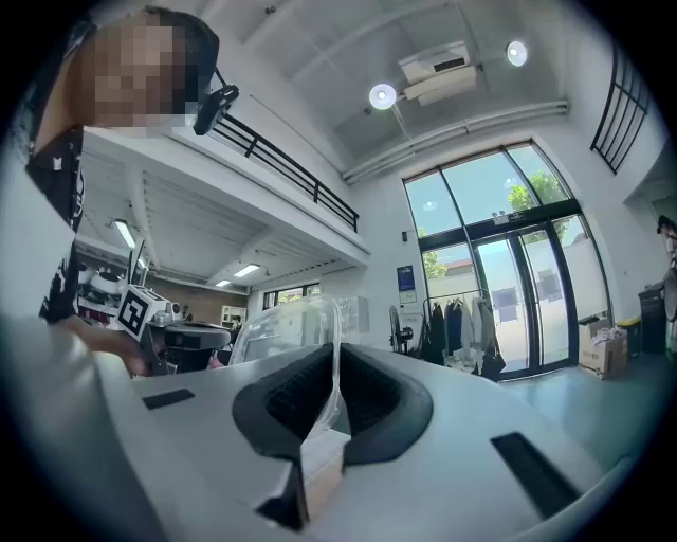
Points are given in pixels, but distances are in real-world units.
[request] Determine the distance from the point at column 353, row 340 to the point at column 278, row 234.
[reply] 2.3 m
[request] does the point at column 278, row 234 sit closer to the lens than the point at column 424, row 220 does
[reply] Yes
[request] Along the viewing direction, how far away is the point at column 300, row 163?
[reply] 2.9 m
